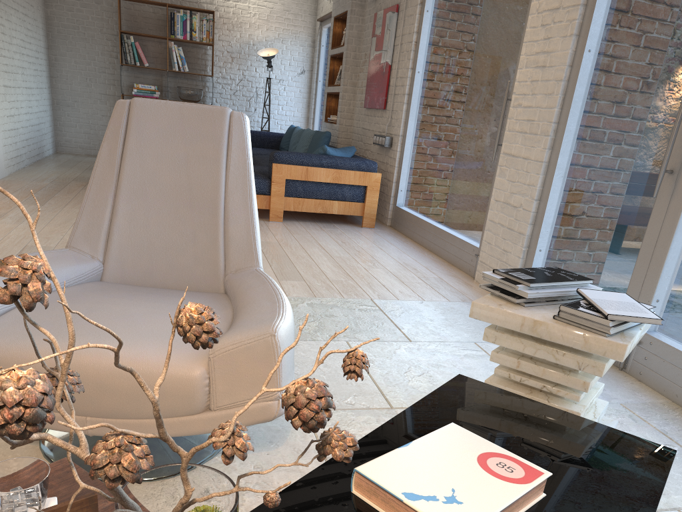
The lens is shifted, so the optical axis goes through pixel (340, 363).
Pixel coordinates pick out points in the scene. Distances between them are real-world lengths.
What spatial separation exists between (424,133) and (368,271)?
6.48ft

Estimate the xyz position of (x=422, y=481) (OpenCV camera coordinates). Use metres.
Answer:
(0.16, 0.22, 1.11)

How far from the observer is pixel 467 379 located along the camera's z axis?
1.72 metres

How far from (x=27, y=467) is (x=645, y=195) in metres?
2.95

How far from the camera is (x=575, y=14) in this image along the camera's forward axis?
3202mm

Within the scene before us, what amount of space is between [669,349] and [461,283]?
176 cm

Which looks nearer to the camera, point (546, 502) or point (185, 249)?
point (546, 502)

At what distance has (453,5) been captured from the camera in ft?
15.8

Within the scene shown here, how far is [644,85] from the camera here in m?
2.85

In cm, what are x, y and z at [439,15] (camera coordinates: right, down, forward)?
(86, -305, 508)

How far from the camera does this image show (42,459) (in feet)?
5.60

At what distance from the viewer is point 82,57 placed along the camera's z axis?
8.58 meters

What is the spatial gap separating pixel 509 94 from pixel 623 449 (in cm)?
334

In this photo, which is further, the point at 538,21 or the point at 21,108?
the point at 21,108

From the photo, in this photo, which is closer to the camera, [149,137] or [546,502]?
[546,502]

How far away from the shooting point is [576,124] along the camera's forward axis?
3.34 meters

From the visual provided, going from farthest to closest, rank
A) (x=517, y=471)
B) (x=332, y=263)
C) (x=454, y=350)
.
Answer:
(x=332, y=263), (x=454, y=350), (x=517, y=471)

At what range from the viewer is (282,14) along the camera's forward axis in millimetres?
8987

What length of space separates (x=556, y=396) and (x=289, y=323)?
1.03 m

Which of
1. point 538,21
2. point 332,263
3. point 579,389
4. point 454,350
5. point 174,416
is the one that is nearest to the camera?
point 174,416

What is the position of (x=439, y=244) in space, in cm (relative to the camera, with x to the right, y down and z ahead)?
(84, -102, 495)

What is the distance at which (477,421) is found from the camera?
148 cm

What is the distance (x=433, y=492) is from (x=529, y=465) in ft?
0.83
